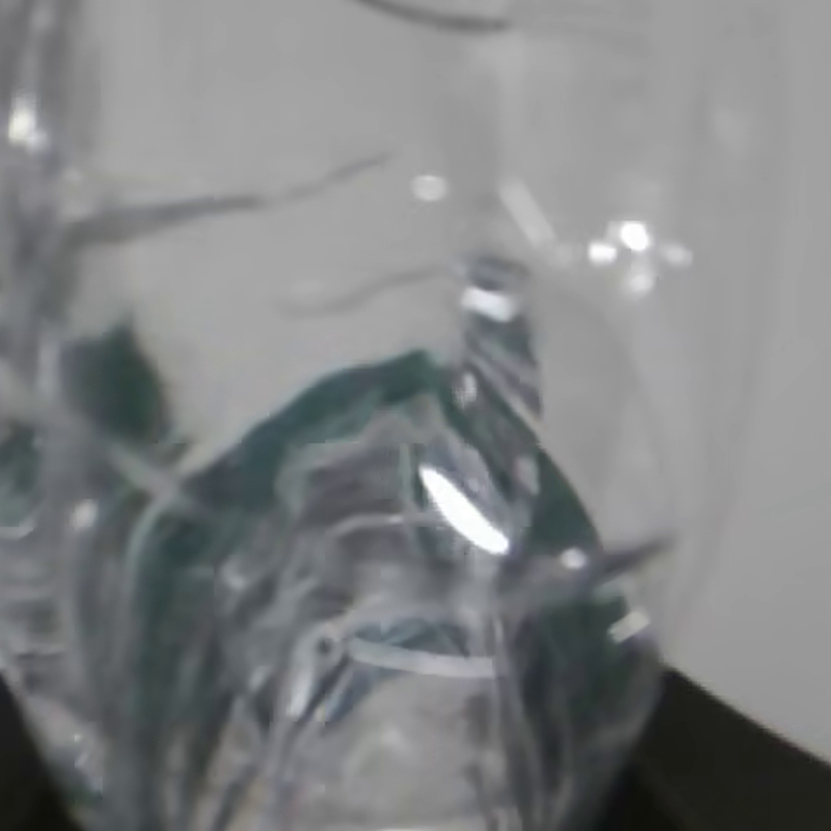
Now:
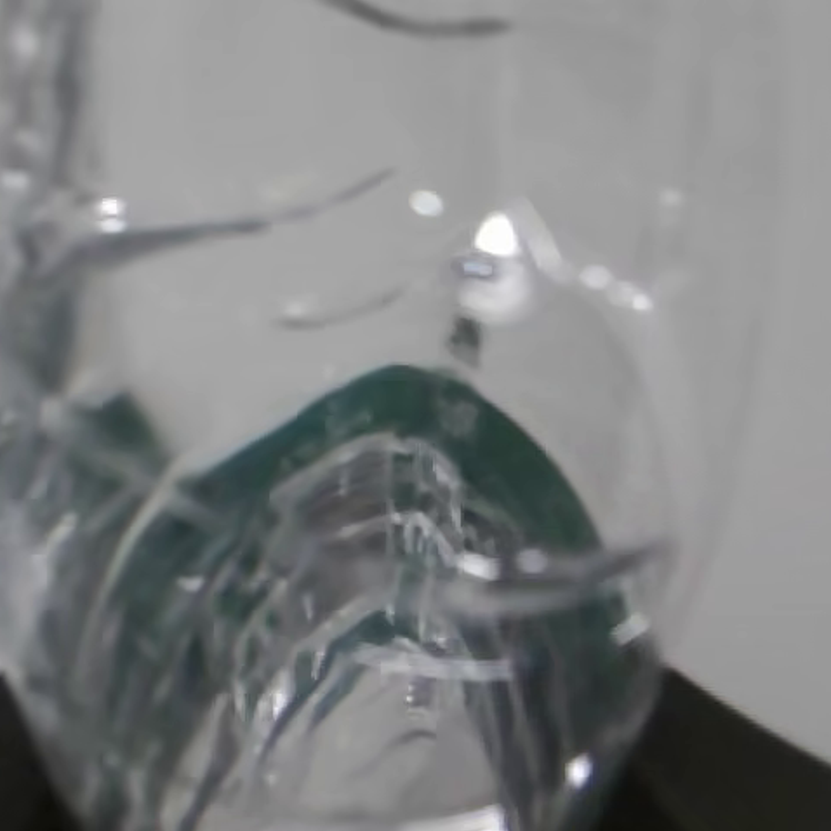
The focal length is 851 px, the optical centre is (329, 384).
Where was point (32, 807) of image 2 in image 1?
on the gripper
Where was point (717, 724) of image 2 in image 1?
on the gripper
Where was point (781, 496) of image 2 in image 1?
out of view
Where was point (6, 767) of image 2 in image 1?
on the gripper
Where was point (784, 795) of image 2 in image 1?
on the gripper
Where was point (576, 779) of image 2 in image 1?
on the gripper
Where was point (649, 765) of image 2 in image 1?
on the gripper
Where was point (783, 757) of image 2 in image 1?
on the gripper
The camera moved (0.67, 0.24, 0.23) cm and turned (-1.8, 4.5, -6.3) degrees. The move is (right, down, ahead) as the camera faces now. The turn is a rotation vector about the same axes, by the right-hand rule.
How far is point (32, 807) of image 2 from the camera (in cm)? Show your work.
Same point in image 1: it moves with the camera, so can't triangulate
Depth by eye ≈ 6.2 cm
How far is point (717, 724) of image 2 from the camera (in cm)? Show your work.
Same point in image 1: it moves with the camera, so can't triangulate
Depth by eye ≈ 7.3 cm
